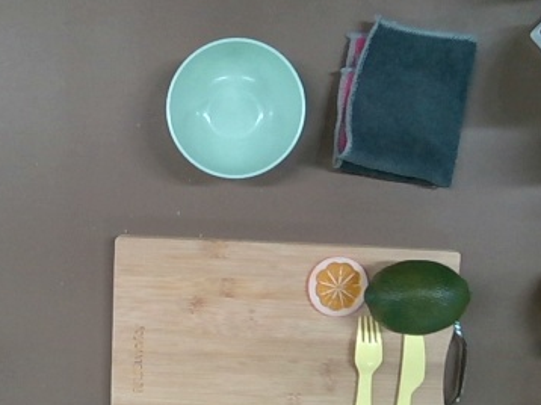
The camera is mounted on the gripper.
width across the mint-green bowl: 12.3cm
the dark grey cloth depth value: 53.4cm
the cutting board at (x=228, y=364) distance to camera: 57.4cm
